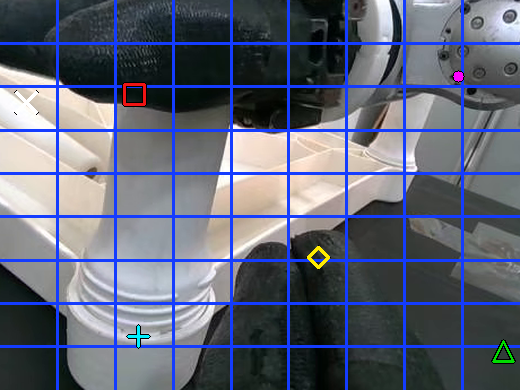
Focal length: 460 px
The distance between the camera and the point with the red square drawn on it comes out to 92 mm.
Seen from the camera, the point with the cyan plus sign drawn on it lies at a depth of 159 mm.
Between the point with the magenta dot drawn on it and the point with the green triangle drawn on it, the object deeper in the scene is the point with the green triangle drawn on it.
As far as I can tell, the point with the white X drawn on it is 330 mm from the camera.
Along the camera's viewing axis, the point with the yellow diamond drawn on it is 81 mm out.
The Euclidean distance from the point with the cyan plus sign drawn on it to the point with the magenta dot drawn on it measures 170 mm.
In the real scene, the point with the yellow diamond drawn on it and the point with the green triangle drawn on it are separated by 260 mm, point to point.
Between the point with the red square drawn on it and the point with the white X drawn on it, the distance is 280 mm.
